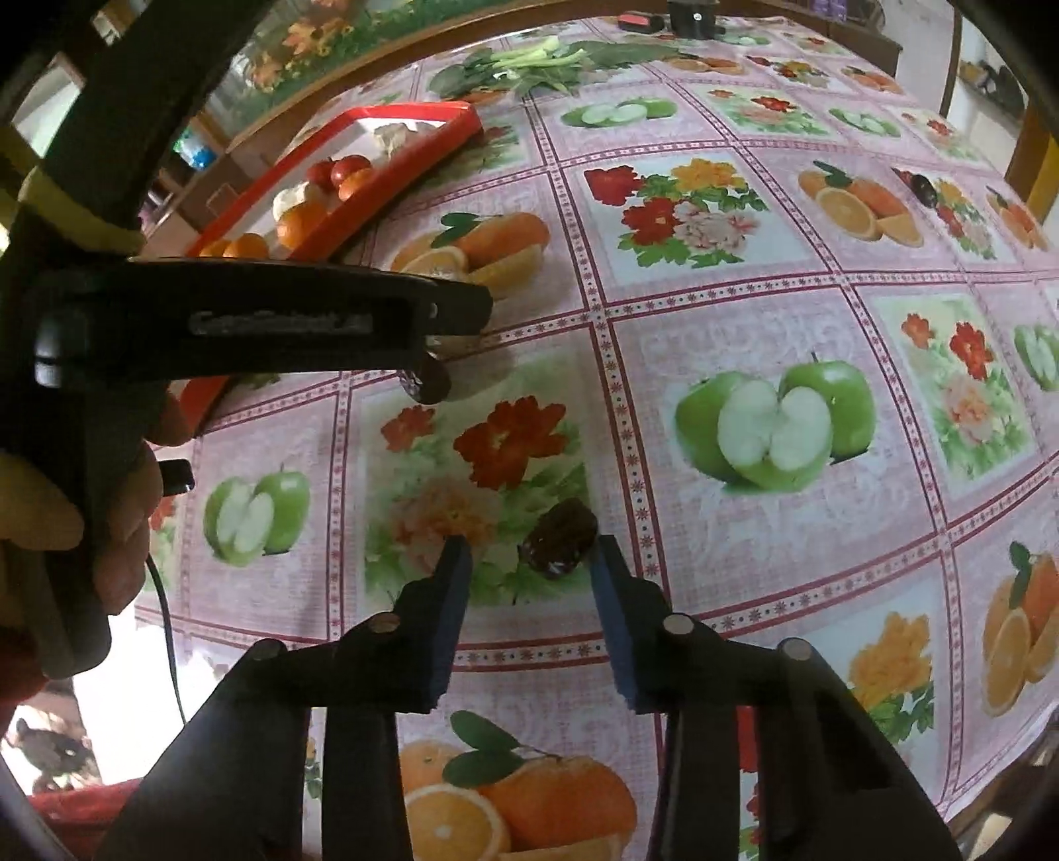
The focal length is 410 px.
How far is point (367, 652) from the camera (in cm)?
6.9
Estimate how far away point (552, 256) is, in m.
0.176
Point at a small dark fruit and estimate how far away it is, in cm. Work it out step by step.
Location: (560, 539)
Opposite edges: (536, 570), (586, 505)
Size in the image = sqrt((586 - 536)^2 + (570 - 505)^2) = 82 px
Real size: about 2.5 cm
Depth = focal length * real size / size in the image = 410 * 2.5 / 82 = 12.5 cm
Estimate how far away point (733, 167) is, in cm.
17.3
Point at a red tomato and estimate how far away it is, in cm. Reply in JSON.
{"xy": [347, 165], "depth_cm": 21.7}
